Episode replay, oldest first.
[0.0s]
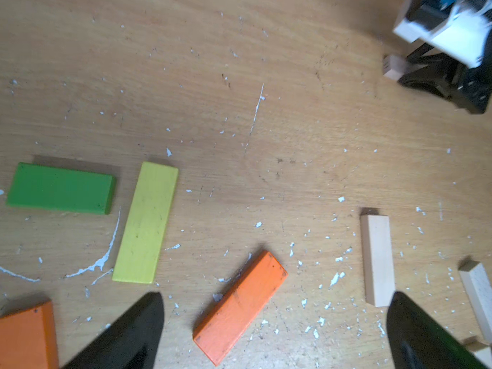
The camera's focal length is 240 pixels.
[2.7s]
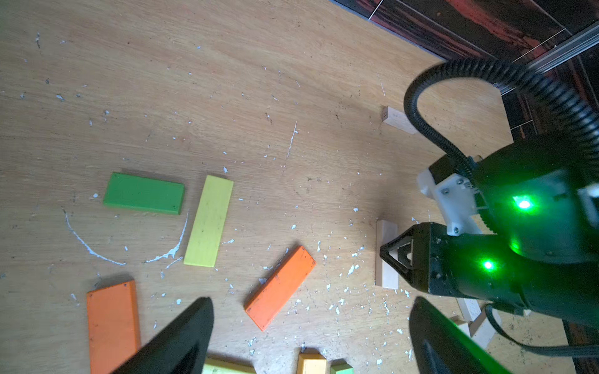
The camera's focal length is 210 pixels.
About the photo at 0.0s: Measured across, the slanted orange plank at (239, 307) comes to 34 mm.
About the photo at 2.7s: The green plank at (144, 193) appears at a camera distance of 205 mm.
